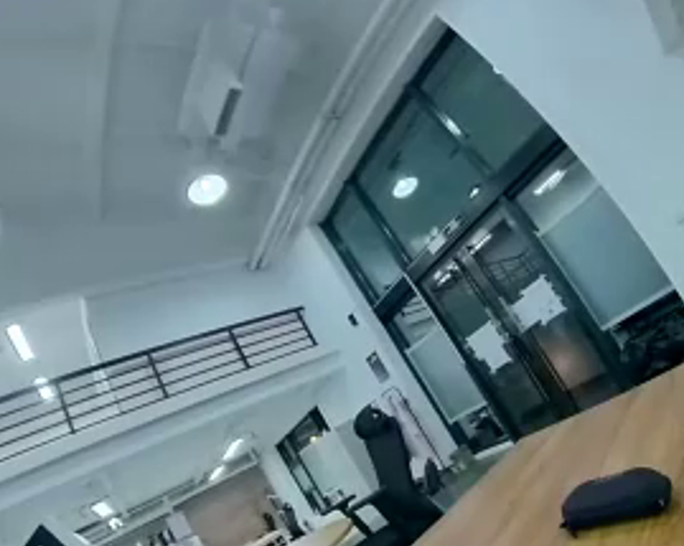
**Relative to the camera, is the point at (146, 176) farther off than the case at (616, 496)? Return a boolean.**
True

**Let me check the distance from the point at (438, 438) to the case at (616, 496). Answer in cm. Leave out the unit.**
481.4

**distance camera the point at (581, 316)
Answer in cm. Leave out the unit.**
334.2

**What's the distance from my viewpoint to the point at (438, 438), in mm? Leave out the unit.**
4645

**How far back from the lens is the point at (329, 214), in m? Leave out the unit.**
6.140

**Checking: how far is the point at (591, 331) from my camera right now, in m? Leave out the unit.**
3.265

